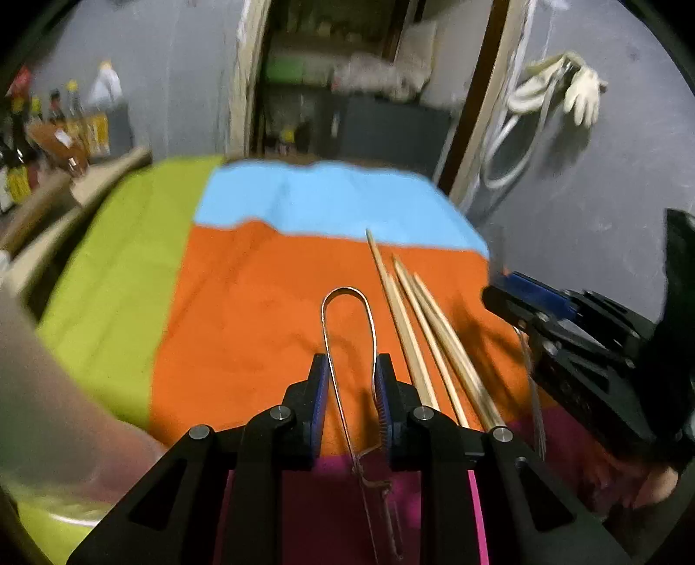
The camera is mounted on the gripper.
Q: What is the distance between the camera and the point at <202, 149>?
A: about 0.505 m
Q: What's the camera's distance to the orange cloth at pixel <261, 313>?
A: about 0.176 m
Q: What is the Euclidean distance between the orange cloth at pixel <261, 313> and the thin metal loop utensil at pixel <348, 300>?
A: about 0.066 m
